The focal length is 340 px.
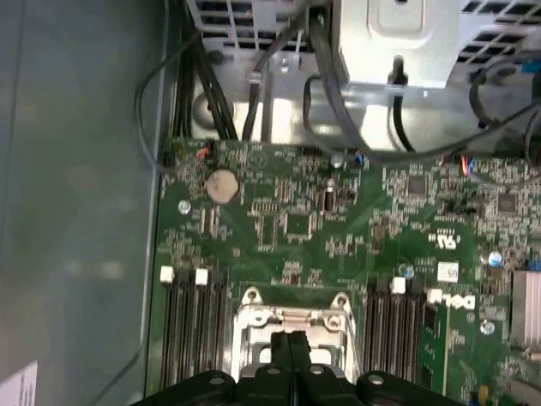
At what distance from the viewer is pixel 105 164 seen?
0.15 metres

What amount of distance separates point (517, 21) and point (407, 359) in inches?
7.79

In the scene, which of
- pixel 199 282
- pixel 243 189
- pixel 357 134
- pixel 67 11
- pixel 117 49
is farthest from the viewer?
pixel 243 189

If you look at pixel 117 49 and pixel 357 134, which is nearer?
pixel 117 49

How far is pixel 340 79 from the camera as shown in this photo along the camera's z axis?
14.5cm

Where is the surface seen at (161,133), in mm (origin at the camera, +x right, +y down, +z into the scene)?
(-68, -44, 213)

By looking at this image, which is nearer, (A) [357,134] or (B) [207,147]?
(A) [357,134]

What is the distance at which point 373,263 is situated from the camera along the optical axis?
21.3cm

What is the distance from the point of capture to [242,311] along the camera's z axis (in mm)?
207

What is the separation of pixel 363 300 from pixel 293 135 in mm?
116

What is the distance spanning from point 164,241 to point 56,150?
0.11 metres

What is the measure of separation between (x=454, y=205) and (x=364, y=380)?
152 millimetres

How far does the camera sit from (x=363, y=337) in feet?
0.69

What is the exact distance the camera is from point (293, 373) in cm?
11.2

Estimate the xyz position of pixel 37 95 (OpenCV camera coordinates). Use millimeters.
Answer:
(-67, -31, 96)

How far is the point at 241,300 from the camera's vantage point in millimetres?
212

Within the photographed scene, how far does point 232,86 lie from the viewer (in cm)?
23.6

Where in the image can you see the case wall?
[73,211]
